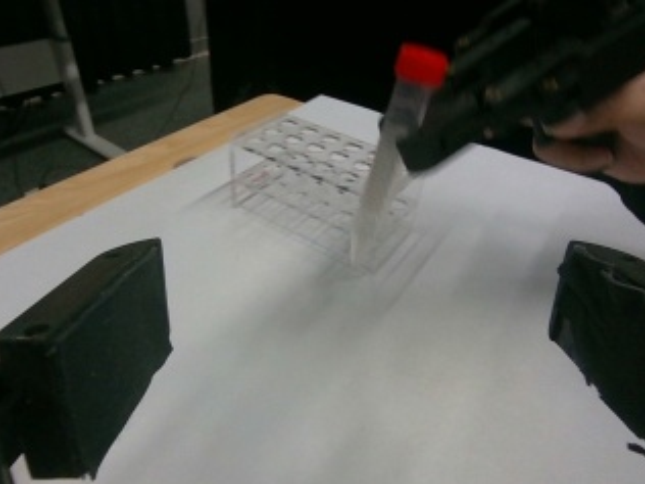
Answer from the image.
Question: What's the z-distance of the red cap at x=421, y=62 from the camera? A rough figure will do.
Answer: That's 19 centimetres.

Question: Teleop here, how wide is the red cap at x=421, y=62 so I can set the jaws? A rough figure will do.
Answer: 2 centimetres or so.

